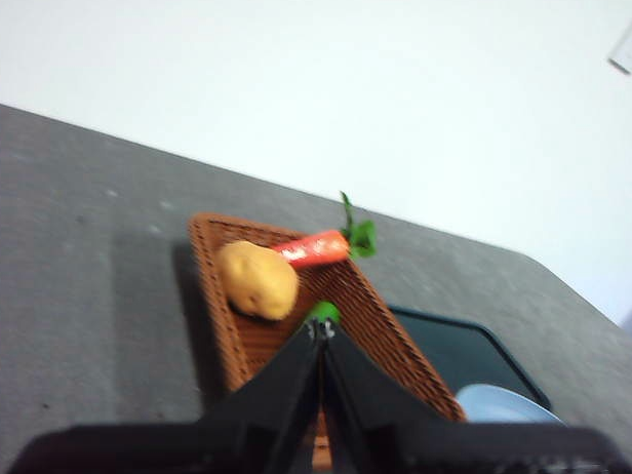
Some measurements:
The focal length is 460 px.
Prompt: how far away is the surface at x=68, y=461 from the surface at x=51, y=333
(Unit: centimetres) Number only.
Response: 34.6

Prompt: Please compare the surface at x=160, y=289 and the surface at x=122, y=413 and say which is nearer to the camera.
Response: surface at x=122, y=413

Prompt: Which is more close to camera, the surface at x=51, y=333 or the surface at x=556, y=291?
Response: surface at x=51, y=333

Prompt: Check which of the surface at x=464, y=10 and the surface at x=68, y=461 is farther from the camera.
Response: surface at x=464, y=10

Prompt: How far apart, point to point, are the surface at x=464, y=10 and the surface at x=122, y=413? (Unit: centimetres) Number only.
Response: 80.9

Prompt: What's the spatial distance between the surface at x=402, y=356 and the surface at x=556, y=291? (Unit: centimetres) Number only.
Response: 75.7

